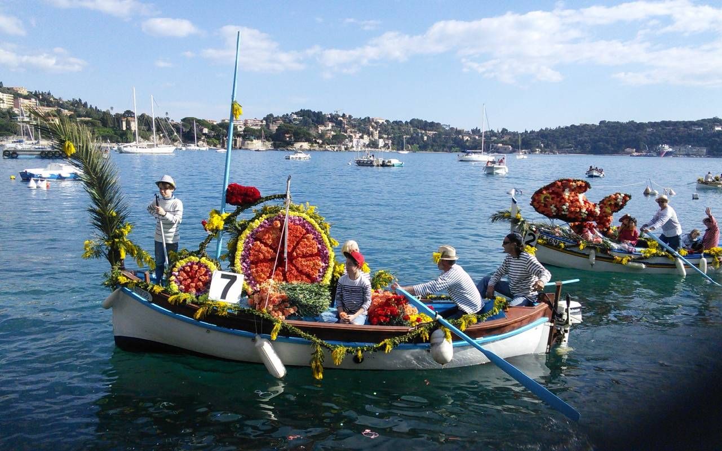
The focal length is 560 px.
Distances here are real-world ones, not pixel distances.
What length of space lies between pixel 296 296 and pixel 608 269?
36.1 feet

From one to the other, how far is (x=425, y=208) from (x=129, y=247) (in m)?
27.3

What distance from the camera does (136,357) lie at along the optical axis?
924 centimetres

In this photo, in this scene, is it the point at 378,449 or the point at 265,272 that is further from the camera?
the point at 265,272

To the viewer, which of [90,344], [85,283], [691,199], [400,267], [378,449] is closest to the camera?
[378,449]

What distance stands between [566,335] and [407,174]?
69481 mm

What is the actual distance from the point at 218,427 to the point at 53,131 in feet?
16.2

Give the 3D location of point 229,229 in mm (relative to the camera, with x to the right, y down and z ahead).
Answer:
(-2305, 69, 9750)

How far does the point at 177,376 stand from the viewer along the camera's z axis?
8570 millimetres

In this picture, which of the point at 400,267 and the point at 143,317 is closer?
the point at 143,317

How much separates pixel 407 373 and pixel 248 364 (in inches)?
99.3

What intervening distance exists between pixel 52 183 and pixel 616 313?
42.6 meters

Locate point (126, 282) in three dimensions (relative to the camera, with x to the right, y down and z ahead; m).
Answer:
(-3.69, 0.90, 8.74)

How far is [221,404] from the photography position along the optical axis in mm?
7801

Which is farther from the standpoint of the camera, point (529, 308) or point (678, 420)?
point (529, 308)

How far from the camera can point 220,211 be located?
9906 mm

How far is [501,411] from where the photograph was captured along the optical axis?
7863 millimetres

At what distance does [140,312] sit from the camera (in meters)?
9.01

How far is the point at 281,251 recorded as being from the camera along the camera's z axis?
9.59 meters

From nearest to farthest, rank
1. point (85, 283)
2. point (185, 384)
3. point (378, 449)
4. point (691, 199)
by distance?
1. point (378, 449)
2. point (185, 384)
3. point (85, 283)
4. point (691, 199)

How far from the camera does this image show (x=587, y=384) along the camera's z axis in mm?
8797

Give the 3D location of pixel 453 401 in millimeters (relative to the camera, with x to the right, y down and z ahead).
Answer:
(1367, 2585, 8164)

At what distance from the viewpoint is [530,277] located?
958cm
